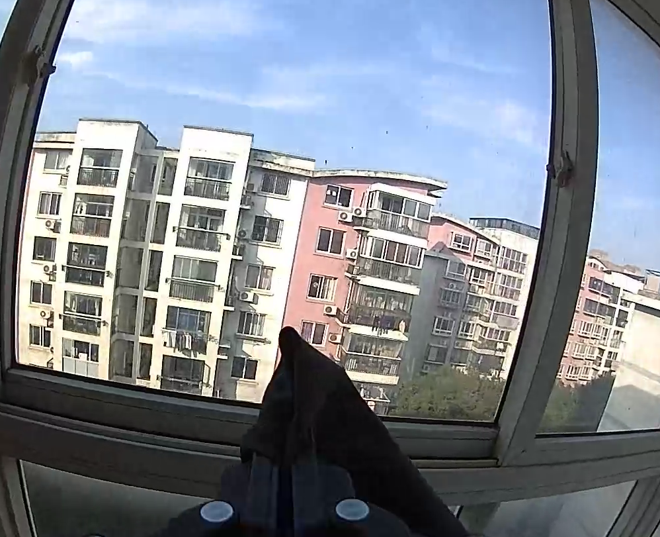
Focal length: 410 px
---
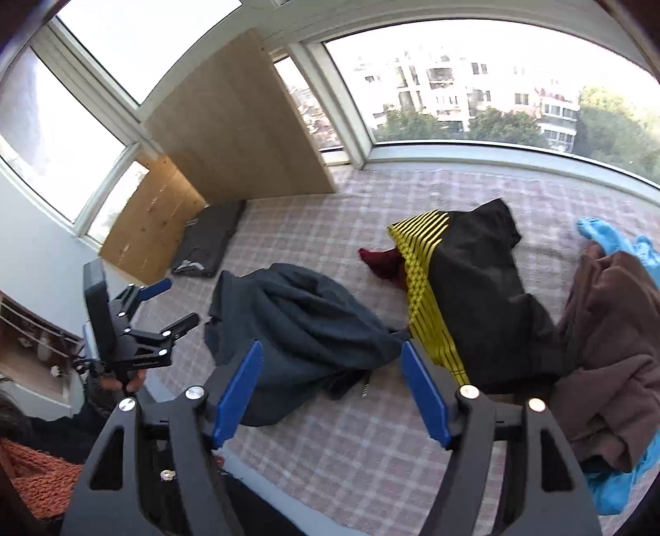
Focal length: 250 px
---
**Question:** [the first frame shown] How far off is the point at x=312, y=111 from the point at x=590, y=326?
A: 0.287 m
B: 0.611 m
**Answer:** B

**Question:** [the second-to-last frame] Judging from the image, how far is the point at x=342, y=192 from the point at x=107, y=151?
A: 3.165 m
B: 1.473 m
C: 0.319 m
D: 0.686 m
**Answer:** C

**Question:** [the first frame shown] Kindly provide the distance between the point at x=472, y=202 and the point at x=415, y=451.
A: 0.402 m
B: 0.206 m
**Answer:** A

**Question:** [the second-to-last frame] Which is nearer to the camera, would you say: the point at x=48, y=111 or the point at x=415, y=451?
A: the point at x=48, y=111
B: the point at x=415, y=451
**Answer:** A

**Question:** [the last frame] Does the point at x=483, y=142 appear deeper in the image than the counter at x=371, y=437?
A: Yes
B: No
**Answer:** A

